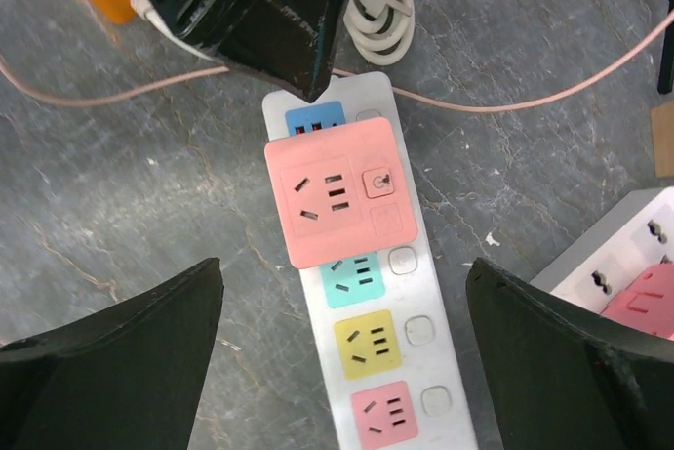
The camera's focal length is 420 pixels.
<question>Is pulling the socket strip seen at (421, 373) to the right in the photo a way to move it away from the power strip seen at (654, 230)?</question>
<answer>no</answer>
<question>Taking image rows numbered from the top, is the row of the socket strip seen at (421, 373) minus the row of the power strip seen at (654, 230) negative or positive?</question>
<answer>positive</answer>
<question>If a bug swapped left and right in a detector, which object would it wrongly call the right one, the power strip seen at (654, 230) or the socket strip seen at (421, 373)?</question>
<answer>the socket strip</answer>
